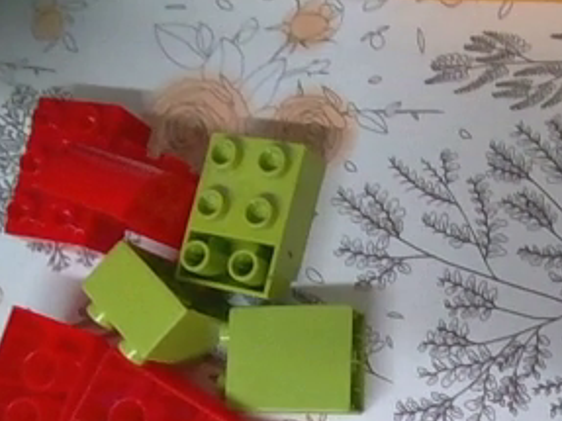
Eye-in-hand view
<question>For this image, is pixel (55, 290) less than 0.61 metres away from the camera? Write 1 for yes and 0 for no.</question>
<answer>1</answer>
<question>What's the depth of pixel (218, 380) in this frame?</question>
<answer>0.240 metres</answer>
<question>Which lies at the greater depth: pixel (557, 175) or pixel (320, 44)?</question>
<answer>pixel (320, 44)</answer>
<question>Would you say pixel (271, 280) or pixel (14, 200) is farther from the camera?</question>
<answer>pixel (14, 200)</answer>
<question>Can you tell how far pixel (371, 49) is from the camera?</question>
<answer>0.258 metres</answer>
